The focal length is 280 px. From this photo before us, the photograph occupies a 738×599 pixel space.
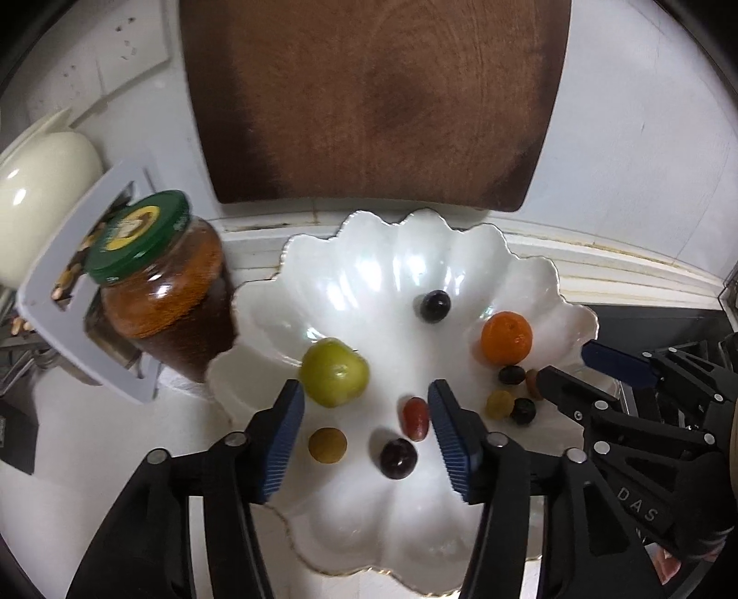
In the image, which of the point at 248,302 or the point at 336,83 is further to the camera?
the point at 248,302

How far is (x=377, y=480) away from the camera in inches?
6.74

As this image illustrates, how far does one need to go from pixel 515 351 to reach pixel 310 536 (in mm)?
193

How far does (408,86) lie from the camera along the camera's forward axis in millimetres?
140

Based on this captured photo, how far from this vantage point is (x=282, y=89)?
5.54 inches

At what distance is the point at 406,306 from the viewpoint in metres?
0.26

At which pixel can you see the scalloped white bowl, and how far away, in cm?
[397,258], 26.0 cm

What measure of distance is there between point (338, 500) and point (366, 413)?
70 mm

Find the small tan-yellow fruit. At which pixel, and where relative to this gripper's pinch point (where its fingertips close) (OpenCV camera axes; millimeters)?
[328,445], offset (-24, 52, 40)

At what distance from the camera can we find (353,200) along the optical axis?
251 mm

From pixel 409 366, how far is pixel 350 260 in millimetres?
104

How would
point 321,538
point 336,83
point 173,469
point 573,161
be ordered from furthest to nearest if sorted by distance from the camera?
point 573,161
point 336,83
point 321,538
point 173,469

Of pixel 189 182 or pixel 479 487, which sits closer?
pixel 479 487

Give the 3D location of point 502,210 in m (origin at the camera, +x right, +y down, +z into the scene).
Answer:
(0.118, -0.089, 0.214)

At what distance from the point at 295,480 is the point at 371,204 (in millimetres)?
234

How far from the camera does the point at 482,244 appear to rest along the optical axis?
0.24 metres

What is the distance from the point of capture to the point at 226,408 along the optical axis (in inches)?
5.84

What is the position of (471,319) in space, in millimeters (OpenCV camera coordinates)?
(98, 6, 249)

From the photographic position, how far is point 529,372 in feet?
0.68
